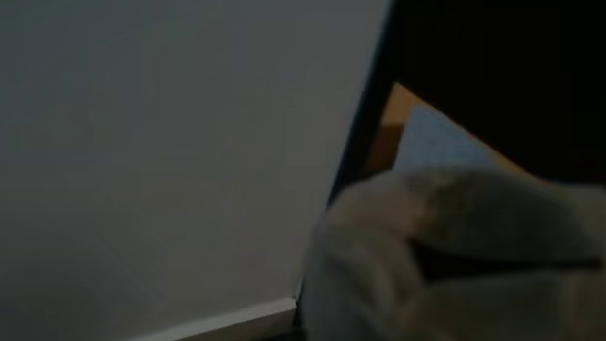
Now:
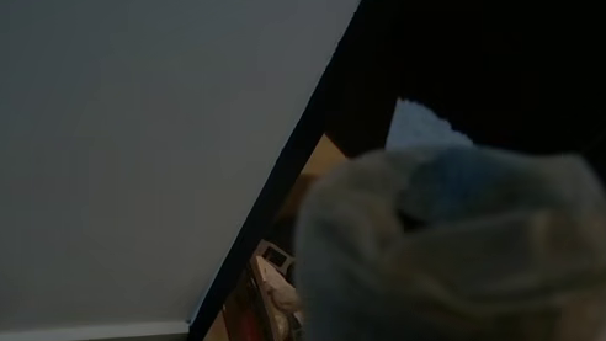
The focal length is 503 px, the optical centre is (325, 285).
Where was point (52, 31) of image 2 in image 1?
[133, 68]
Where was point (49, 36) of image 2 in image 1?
[131, 73]
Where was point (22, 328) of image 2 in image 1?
[153, 331]
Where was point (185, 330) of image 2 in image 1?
[293, 306]
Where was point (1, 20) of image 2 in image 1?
[90, 71]
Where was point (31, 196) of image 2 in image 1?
[140, 218]
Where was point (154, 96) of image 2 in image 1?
[231, 101]
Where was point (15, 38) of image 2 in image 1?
[104, 84]
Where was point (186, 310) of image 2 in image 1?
[290, 288]
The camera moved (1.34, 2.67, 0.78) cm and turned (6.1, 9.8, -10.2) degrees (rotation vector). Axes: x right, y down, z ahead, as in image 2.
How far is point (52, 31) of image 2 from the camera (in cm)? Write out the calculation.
Match in image 1: (133, 68)
Lens distortion: small
Corrected for the turn = (133, 68) rotated by (-6.1, -9.8, 10.2) degrees = (78, 76)
Disparity in y = 76 − 31 = 45 px
Pixels from centre = 76 − 285 = -209 px
Depth = (focal length × move down − pixels from centre × move ahead) / disparity = (503 × 2.67 − (-209) × 0.78) / 45 = (1343.01 − (-163.02)) / 45 = 1506.03 / 45 = 33.5 cm
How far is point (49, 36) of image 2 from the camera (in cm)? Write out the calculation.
Match in image 1: (131, 73)
Lens distortion: small
Corrected for the turn = (131, 73) rotated by (-6.1, -9.8, 10.2) degrees = (75, 81)
Disparity in y = 81 − 36 = 45 px
Pixels from centre = 81 − 285 = -204 px
Depth = (focal length × move down − pixels from centre × move ahead) / disparity = (503 × 2.67 − (-204) × 0.78) / 45 = (1343.01 − (-159.12)) / 45 = 1502.13 / 45 = 33.4 cm
